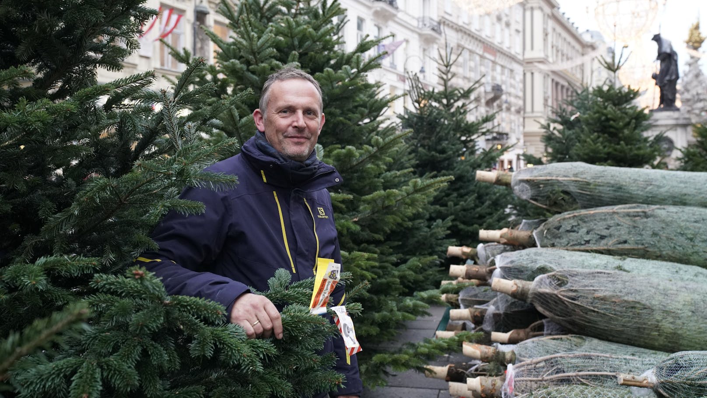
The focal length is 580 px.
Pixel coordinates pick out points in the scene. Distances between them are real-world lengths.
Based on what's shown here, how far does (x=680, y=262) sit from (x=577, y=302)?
97 centimetres

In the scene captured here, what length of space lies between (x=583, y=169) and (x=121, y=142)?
367cm

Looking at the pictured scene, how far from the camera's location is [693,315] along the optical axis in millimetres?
3197

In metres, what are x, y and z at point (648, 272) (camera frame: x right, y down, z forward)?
(1.82, 0.45, 3.58)

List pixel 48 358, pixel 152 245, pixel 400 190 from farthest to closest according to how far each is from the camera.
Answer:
pixel 400 190 > pixel 152 245 > pixel 48 358

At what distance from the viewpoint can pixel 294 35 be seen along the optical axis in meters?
4.51

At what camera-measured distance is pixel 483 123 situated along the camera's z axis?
993 centimetres

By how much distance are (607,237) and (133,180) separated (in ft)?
11.7

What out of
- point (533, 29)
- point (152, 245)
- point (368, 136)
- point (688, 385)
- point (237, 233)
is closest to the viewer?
point (152, 245)

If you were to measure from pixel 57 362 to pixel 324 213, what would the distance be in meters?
1.29

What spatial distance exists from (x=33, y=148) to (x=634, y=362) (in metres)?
2.97

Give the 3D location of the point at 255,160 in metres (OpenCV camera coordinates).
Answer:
(-0.37, -0.14, 2.17)

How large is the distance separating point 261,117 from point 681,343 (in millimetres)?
2569

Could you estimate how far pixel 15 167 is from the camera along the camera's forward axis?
159cm

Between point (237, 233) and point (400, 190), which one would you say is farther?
point (400, 190)

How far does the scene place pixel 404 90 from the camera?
250 inches

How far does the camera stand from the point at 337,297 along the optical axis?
242cm

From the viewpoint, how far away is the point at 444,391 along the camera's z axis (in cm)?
455

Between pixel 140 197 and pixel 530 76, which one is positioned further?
pixel 530 76

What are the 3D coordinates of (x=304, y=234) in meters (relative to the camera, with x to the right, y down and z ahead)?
(-0.18, 0.13, 2.18)

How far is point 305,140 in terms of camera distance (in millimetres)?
2271

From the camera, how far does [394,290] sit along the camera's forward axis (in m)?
4.29

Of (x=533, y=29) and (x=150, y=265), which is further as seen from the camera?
(x=533, y=29)
